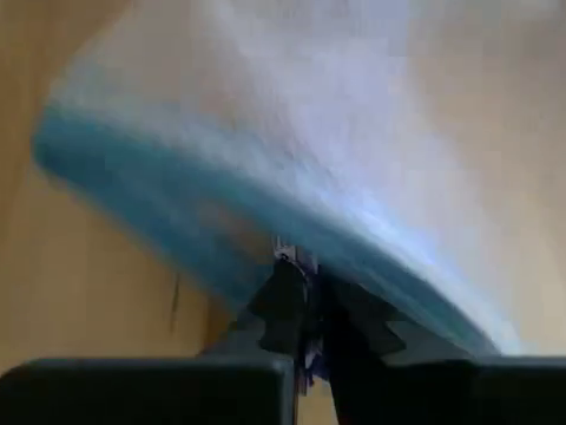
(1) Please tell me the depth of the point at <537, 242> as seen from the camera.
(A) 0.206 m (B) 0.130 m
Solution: (B)
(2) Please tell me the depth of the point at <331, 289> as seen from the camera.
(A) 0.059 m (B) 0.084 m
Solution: (B)
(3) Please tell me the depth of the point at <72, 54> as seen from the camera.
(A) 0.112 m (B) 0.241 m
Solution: (A)
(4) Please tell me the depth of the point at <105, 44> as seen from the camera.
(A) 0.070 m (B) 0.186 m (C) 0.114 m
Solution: (C)
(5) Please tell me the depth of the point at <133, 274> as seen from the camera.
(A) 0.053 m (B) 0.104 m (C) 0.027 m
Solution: (B)
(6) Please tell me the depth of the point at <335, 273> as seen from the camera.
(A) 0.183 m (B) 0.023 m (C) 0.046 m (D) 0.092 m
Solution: (D)
